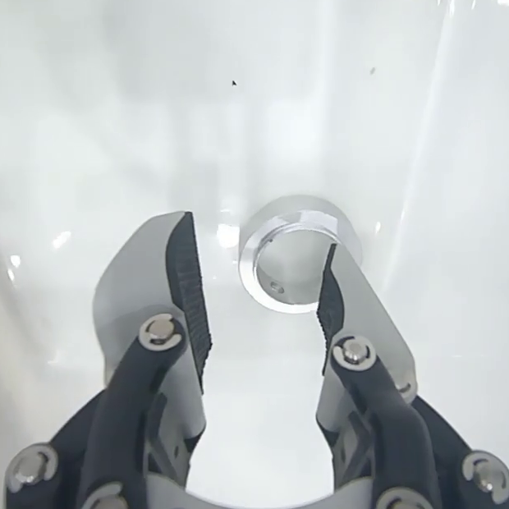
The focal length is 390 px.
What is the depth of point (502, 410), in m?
0.241
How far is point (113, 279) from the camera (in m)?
0.104
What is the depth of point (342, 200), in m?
0.158
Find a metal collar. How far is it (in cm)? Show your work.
Pixel: (295, 214)
Edge pixels: (251, 295), (339, 207)
Size in the image = sqrt((339 - 251)**2 + (295 - 207)**2) = 124 px
True size ~ 5.0 cm
Depth = focal length * true size / size in the image = 390 * 5.0 / 124 = 15.7 cm
